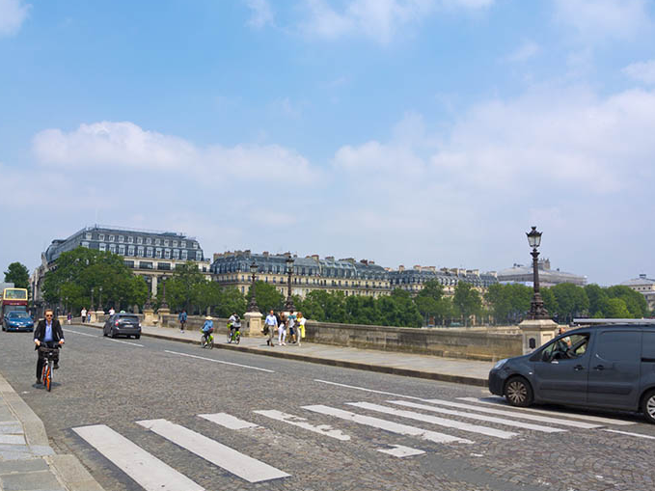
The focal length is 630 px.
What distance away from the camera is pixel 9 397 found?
1134 cm

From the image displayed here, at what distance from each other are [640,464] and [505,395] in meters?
4.90

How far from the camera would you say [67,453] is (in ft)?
24.1

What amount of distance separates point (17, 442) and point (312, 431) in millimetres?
3683

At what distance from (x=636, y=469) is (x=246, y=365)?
14557 millimetres

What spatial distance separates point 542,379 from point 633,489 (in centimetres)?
545

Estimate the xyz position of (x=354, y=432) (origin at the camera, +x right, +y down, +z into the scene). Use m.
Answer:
(0.37, 2.55, 8.58)

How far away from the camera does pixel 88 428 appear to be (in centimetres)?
896

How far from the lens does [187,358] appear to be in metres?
22.2

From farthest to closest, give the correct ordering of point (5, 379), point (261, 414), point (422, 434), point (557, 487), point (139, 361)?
point (139, 361)
point (5, 379)
point (261, 414)
point (422, 434)
point (557, 487)

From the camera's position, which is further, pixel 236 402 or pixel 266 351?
pixel 266 351

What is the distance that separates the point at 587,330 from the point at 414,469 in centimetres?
577

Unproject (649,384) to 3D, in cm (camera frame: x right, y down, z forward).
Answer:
(501, 216, 980)

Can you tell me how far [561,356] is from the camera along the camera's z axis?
11084 mm

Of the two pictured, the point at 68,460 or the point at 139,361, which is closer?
the point at 68,460

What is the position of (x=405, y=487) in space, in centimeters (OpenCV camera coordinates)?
(73, 227, 589)

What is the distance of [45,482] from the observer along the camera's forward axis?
5817mm

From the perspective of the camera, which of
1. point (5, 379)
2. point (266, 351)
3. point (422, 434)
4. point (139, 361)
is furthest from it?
point (266, 351)

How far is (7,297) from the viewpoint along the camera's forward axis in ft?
186

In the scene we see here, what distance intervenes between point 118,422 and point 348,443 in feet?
12.3

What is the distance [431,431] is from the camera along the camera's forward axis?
8.68 meters

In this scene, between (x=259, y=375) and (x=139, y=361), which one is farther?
(x=139, y=361)

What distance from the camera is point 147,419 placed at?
9.66 meters
